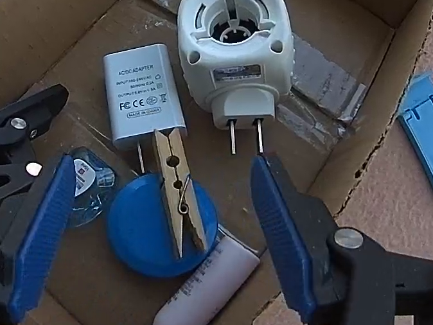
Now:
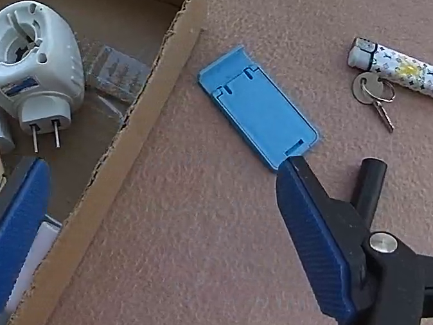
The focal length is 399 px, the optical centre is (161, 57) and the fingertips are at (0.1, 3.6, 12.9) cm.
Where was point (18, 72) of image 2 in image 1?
[244, 56]
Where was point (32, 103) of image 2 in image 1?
[241, 94]
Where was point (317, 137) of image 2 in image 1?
out of view
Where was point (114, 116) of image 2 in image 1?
[308, 123]
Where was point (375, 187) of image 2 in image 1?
out of view
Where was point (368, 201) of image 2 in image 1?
out of view
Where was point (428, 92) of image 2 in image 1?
out of view
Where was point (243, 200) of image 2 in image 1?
[414, 232]
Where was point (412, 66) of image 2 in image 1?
out of view
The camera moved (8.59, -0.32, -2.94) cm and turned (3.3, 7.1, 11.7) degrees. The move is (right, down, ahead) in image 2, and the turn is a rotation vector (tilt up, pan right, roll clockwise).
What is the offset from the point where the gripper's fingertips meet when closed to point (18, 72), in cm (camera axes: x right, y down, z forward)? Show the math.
Same point in image 1: (244, 56)
Lens distortion: small
Corrected for the turn = (244, 56) rotated by (-3.3, -7.1, -11.7) degrees = (194, 67)
Shift in x = 194 - 18 = 176 px
Pixels from centre = 194 - 161 = 33 px
Depth = (focal length * move right - pixels from centre * move ahead) / shift = (399 * 8.59 - 33 * (-2.94)) / 176 = (3427.41 - (-97.02)) / 176 = 3524.43 / 176 = 20.0 cm
Right of the camera ~ -7.5 cm
Down from the camera ~ 0.8 cm
From the fingertips = (right, down, depth) - fingertips = (-7.5, 0.8, 20.0) - (0.1, 3.6, 12.9) = (-7.6, -2.8, 7.1) cm
Would closing now pinch that exact spot? no
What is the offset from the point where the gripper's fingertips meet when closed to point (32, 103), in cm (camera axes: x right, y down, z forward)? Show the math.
Same point in image 1: (241, 94)
Lens distortion: small
Corrected for the turn = (241, 94) rotated by (-3.3, -7.1, -11.7) degrees = (199, 104)
Shift in x = 199 - 32 = 167 px
Pixels from centre = 199 - 161 = 38 px
Depth = (focal length * move right - pixels from centre * move ahead) / shift = (399 * 8.59 - 38 * (-2.94)) / 167 = (3427.41 - (-111.72)) / 167 = 3539.13 / 167 = 21.2 cm
Right of the camera ~ -7.2 cm
Down from the camera ~ 2.5 cm
From the fingertips = (right, down, depth) - fingertips = (-7.2, 2.5, 21.2) - (0.1, 3.6, 12.9) = (-7.3, -1.1, 8.3) cm
Would closing now pinch that exact spot? no
